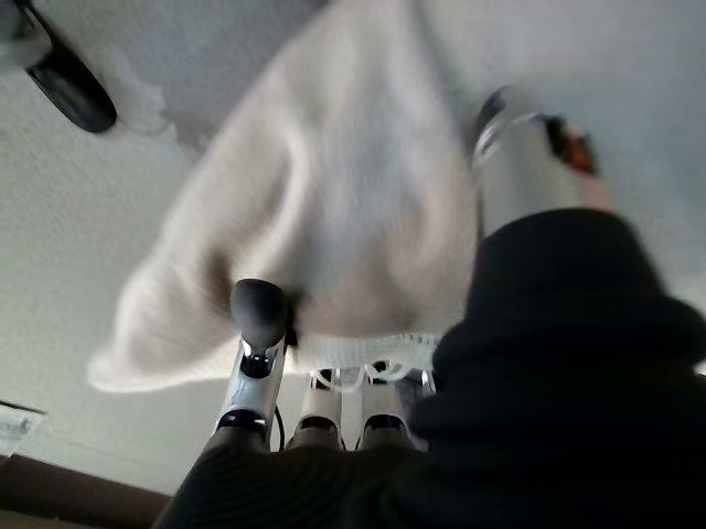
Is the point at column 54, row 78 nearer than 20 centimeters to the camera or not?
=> no
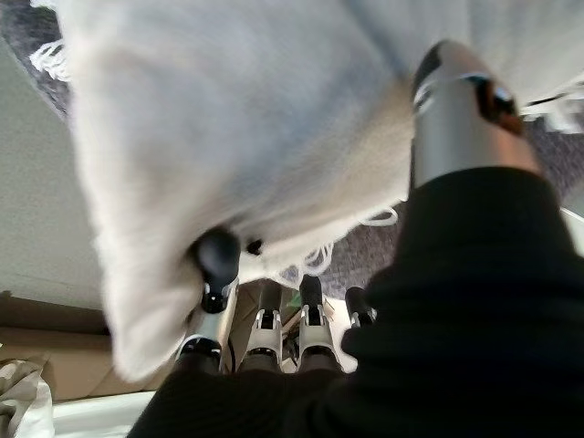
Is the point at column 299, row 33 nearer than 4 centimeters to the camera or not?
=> no
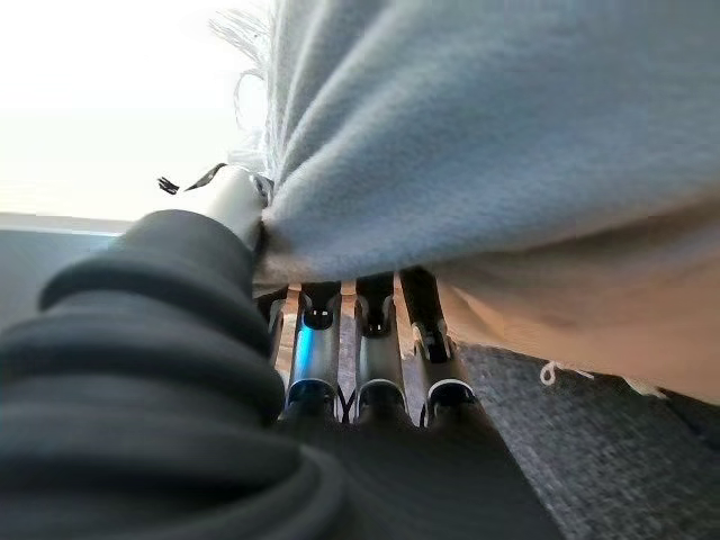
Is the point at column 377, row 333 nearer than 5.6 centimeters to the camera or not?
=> no
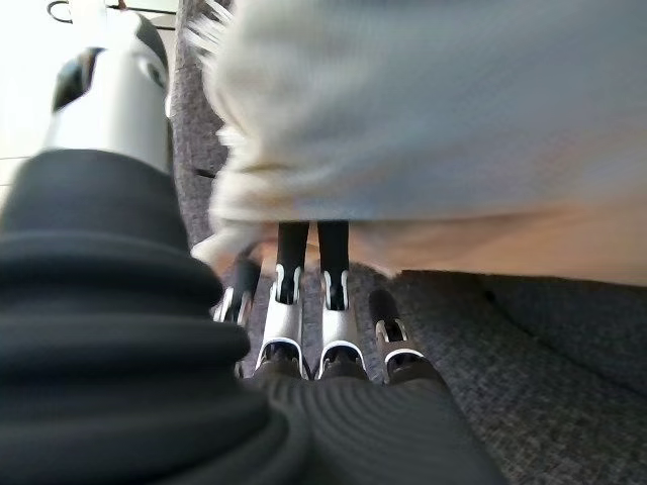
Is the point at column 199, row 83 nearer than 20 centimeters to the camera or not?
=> no
